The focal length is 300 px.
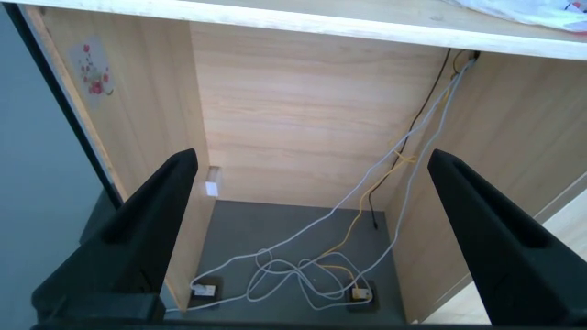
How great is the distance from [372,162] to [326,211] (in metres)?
0.29

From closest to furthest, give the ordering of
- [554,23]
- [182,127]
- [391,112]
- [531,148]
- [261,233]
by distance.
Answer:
[554,23] → [531,148] → [182,127] → [391,112] → [261,233]

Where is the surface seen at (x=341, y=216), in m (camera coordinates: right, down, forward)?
(0.193, 0.175, 1.153)

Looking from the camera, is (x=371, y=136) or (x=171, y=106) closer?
(x=171, y=106)

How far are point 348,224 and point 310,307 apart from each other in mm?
337

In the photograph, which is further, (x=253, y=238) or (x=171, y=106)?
(x=253, y=238)

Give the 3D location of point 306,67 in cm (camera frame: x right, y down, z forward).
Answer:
(3.8, -26.2, 74.0)

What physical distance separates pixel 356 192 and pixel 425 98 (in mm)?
422

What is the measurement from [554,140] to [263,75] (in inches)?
24.17

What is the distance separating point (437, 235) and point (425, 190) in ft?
0.46

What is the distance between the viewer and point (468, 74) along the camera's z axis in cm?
70.4

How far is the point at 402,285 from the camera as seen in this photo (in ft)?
3.29

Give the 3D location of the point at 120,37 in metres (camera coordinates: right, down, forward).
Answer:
(-0.243, -0.192, 0.416)

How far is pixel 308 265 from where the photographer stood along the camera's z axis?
3.380ft

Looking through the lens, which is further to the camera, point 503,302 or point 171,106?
point 171,106

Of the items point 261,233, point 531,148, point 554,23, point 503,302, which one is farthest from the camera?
point 261,233

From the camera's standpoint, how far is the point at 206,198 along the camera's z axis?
1032mm

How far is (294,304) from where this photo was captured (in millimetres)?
954

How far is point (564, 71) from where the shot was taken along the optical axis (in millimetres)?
477

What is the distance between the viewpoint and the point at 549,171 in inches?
19.49

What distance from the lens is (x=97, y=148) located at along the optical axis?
40.2cm

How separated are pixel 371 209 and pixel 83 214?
106.7 cm

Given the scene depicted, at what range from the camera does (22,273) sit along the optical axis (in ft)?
2.95
